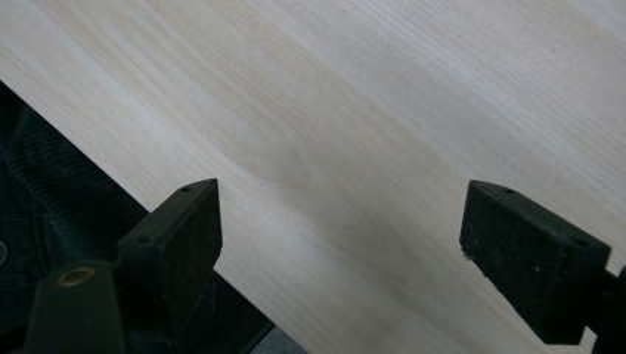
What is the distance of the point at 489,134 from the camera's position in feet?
0.447

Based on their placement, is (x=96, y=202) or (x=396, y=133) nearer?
(x=396, y=133)

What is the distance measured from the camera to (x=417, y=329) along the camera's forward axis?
5.73 inches

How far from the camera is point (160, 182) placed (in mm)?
156

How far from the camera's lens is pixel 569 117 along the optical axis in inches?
5.19

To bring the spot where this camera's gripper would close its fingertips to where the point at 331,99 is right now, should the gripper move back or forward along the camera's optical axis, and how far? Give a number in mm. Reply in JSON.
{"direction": "forward", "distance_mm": 32}

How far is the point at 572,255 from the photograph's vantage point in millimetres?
63

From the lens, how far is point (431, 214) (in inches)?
5.57

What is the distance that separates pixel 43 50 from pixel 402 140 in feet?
0.592

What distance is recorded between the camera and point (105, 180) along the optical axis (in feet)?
0.605

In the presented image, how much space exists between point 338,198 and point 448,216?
48mm

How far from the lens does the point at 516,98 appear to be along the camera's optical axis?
0.134m

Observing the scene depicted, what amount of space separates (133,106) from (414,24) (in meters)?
0.136

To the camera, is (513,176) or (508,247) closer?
(508,247)

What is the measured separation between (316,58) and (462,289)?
4.81 inches

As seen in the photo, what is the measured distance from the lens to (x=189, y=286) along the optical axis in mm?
76

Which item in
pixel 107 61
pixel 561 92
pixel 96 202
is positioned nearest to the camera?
pixel 561 92

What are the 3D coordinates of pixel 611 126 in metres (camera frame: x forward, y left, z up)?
(0.130, -0.122, 0.021)

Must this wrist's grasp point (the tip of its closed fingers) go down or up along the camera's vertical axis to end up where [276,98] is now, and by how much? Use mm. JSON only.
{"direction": "up", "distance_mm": 43}

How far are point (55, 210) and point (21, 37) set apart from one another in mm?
91

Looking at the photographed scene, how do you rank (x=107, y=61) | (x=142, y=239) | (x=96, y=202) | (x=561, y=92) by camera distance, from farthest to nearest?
1. (x=96, y=202)
2. (x=107, y=61)
3. (x=561, y=92)
4. (x=142, y=239)

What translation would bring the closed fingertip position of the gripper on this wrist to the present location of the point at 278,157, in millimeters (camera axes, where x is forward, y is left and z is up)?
(36, 25, 16)

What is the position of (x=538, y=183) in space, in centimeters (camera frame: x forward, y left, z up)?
(13.5, -9.6, -0.3)

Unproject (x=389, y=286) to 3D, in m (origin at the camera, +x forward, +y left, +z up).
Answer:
(0.146, -0.035, -0.050)

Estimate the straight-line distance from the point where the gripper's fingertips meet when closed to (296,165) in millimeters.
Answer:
41

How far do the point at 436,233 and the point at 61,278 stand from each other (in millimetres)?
131
